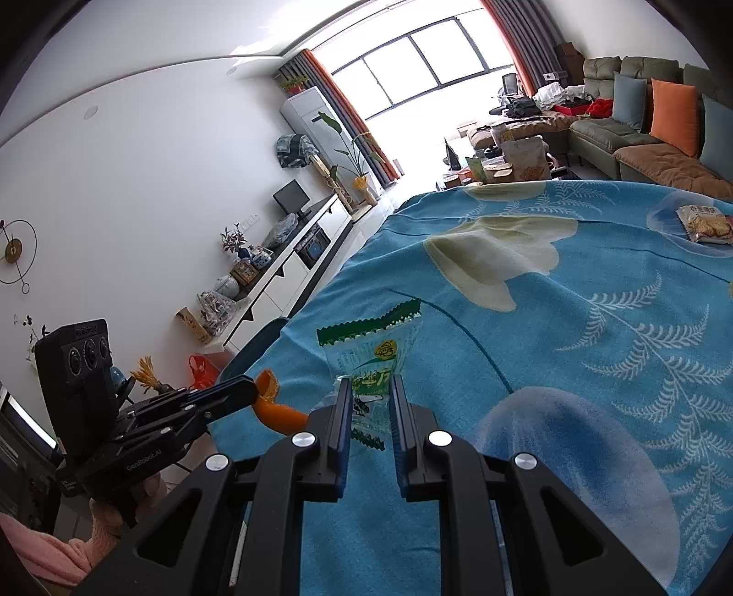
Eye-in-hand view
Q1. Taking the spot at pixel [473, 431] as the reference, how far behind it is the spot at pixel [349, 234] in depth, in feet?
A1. The range offset of the spot at pixel [349, 234] beyond the spot at pixel [473, 431] is 9.0 ft.

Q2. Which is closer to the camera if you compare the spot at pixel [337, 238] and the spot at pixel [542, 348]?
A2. Measured from the camera, the closer of the spot at pixel [337, 238] and the spot at pixel [542, 348] is the spot at pixel [542, 348].

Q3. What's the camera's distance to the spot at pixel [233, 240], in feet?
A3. The range from the camera to the spot at pixel [233, 240] is 6.7 ft.

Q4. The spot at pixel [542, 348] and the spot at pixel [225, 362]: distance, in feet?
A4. The spot at pixel [542, 348] and the spot at pixel [225, 362] are 6.1 ft apart.

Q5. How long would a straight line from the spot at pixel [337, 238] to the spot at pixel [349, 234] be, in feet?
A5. The estimated distance from the spot at pixel [349, 234] to the spot at pixel [337, 238] is 0.7 ft.

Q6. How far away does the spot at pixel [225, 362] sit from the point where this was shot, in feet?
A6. The distance from the camera to the spot at pixel [225, 362] is 5.4 ft.

